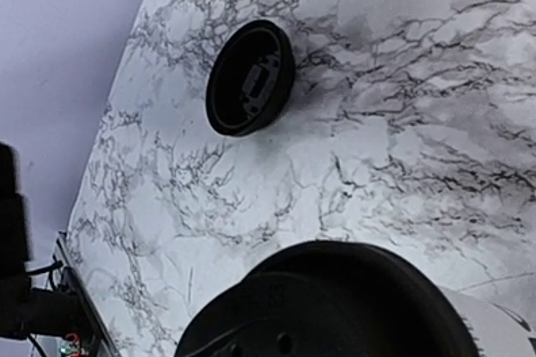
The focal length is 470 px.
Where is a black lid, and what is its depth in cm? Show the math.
Location: (252, 75)
Opposite edges: (234, 135), (269, 22)
Size in pixels = sqrt((269 - 234)**2 + (135 - 22)**2) = 118 px
Physical size ~ 8.7 cm
Depth = focal length * physical size / size in pixels = 470 * 8.7 / 118 = 34.7 cm
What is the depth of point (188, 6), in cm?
51.8
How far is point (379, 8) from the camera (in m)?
0.261
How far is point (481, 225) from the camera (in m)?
0.182
